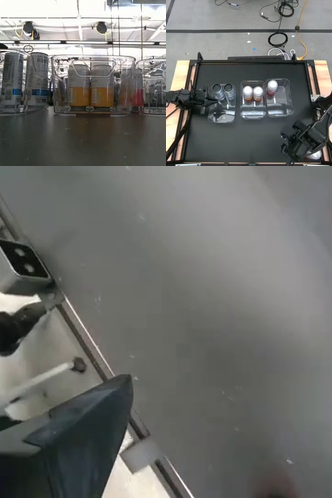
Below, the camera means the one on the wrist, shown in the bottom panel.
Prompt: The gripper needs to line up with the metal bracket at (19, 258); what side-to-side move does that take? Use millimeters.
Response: 188mm left

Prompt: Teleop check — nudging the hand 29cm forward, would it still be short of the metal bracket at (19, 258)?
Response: nope

